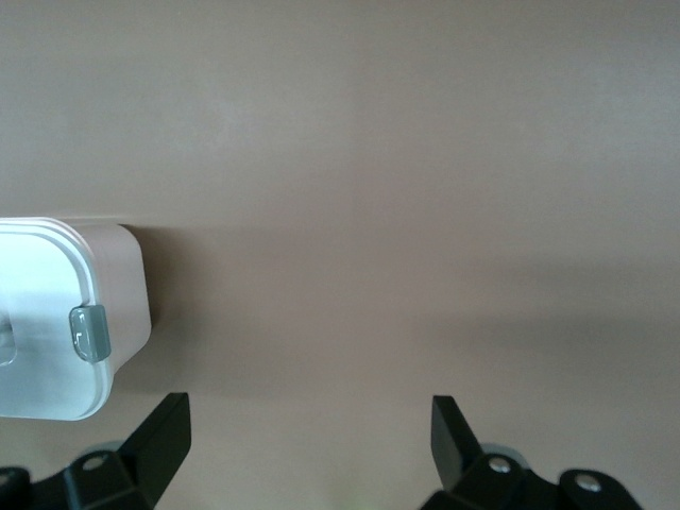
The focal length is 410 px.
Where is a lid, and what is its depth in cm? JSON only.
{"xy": [55, 345], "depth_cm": 46.7}
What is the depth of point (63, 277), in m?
0.448
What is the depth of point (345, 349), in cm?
58.9
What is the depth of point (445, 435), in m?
0.137
